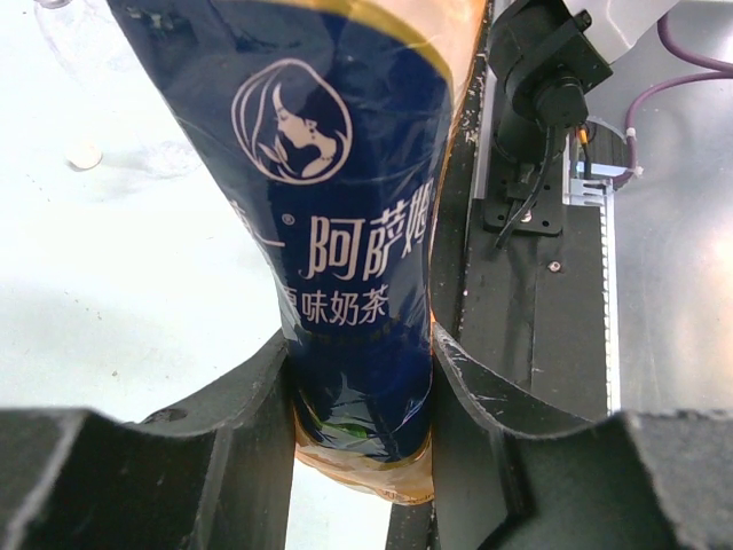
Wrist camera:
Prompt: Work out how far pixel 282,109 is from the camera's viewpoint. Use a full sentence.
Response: Pixel 282,109 is at a depth of 6.5cm.

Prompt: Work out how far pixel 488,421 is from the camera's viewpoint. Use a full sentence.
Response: Pixel 488,421 is at a depth of 7.3cm.

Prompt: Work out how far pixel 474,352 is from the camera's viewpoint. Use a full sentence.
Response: Pixel 474,352 is at a depth of 36.8cm.

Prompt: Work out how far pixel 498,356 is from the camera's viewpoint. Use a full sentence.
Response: Pixel 498,356 is at a depth of 36.6cm.

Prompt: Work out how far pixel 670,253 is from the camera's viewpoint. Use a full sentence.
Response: Pixel 670,253 is at a depth of 39.6cm.

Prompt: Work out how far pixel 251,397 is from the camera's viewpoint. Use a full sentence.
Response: Pixel 251,397 is at a depth of 8.6cm.

